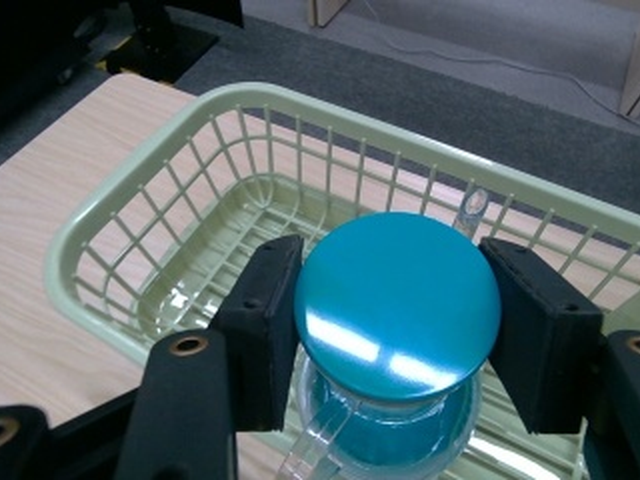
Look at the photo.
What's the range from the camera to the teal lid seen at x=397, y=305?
Estimated at 79 millimeters.

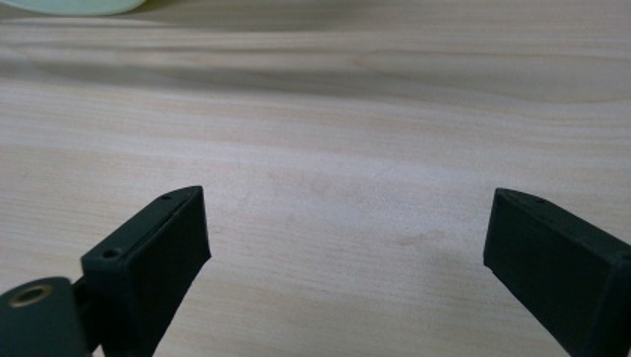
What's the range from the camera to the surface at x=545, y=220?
Estimated at 75 millimeters.

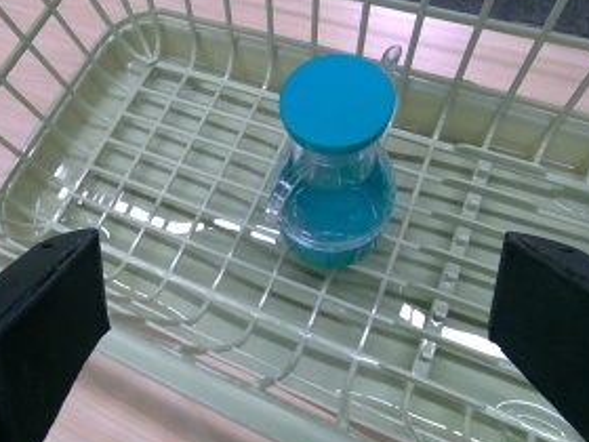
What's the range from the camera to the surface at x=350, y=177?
Estimated at 194 millimeters.

